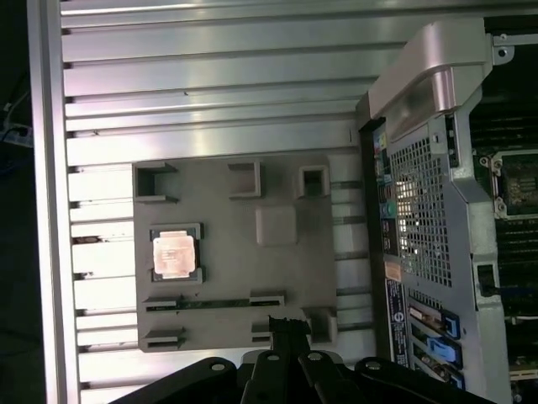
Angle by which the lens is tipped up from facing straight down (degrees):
4 degrees
